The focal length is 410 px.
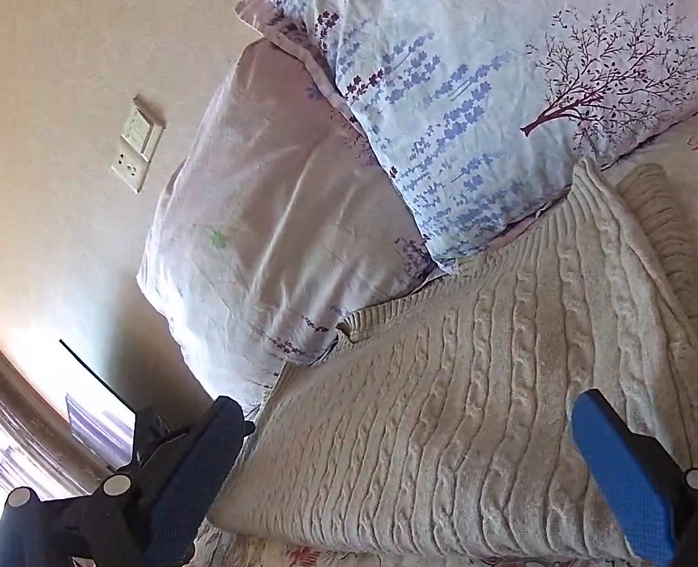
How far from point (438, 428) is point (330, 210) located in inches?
10.75

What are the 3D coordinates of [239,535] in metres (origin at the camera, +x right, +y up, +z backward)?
(-0.114, -0.240, -0.329)

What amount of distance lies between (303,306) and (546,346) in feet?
1.062

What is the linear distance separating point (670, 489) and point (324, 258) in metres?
0.382

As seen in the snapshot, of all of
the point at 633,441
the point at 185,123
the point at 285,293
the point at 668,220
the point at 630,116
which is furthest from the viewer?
the point at 185,123

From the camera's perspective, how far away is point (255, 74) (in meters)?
0.385

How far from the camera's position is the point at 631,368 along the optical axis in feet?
0.353

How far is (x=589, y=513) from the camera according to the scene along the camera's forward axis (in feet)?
0.287

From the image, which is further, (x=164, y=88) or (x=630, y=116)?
(x=164, y=88)

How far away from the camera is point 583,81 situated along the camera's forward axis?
203 mm

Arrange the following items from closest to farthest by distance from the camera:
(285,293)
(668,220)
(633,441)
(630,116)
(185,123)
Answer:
(633,441), (668,220), (630,116), (285,293), (185,123)

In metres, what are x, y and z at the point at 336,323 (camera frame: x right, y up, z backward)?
(-0.015, -0.045, -0.460)

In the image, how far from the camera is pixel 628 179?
0.178m

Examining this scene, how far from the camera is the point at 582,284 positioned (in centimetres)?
16.2

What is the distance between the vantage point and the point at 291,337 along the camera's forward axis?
1.586ft

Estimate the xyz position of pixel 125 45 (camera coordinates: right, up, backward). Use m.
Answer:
(-0.382, 0.377, -0.506)

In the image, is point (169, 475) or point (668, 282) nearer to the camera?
point (169, 475)

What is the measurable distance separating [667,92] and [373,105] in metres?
0.240

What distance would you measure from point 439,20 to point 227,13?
13.02 inches

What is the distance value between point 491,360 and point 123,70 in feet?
2.268

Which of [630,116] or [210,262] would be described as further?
[210,262]

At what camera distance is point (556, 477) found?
0.107 m

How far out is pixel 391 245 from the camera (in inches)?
15.50
